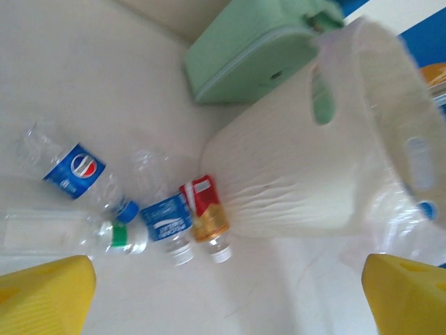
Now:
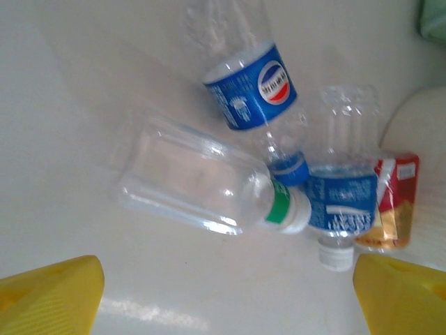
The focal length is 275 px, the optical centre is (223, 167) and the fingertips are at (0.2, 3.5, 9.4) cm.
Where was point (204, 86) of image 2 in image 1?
[42, 180]
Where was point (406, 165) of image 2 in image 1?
[202, 182]
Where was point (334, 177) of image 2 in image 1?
[150, 205]
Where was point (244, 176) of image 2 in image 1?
[81, 225]
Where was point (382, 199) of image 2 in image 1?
[195, 207]
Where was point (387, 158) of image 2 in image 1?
[187, 182]
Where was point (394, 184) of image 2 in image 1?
[197, 196]
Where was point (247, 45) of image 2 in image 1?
[56, 151]
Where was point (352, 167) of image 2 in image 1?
[160, 195]
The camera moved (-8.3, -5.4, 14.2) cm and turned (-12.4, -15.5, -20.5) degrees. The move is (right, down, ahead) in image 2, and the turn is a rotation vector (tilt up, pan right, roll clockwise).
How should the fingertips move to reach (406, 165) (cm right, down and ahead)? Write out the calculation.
Match in image 1: (202, 182)
Lens distortion: small
Corrected for the turn = (202, 182) rotated by (12.4, 15.5, 20.5) degrees = (283, 128)
Shift in x = 283 - 406 = -123 px
Pixels from centre = 283 - 223 = 60 px
Depth = (focal length * move right - pixels from centre * move ahead) / shift = (275 * (-8.3) - 60 * 14.2) / (-123) = (-2282.5 - 852) / (-123) = -3134.5 / (-123) = 25.5 cm
Right of the camera ≈ 17.2 cm
Down from the camera ≈ -0.1 cm
From the fingertips = (right, down, depth) - fingertips = (17.2, -0.1, 25.5) - (0.2, 3.5, 9.4) = (17.0, -3.6, 16.1) cm
Is that point where the fingertips would close? no
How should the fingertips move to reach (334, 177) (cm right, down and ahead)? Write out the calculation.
Match in image 1: (150, 205)
Lens distortion: small
Corrected for the turn = (150, 205) rotated by (12.4, 15.5, 20.5) degrees = (227, 132)
Shift in x = 227 - 334 = -107 px
Pixels from centre = 227 - 223 = 4 px
Depth = (focal length * move right - pixels from centre * move ahead) / shift = (275 * (-8.3) - 4 * 14.2) / (-107) = (-2282.5 - 56.8) / (-107) = -2339.3 / (-107) = 21.9 cm
Right of the camera = (x - centre x) * depth / focal length = (334 - 223) * 21.9 / 275 = 8.8 cm
Down from the camera = (y - centre y) * depth / focal length = (177 - 167) * 21.9 / 275 = 0.8 cm
From the fingertips = (right, down, depth) - fingertips = (8.8, 0.8, 21.9) - (0.2, 3.5, 9.4) = (8.6, -2.7, 12.5) cm
Is that point where the fingertips would close? no
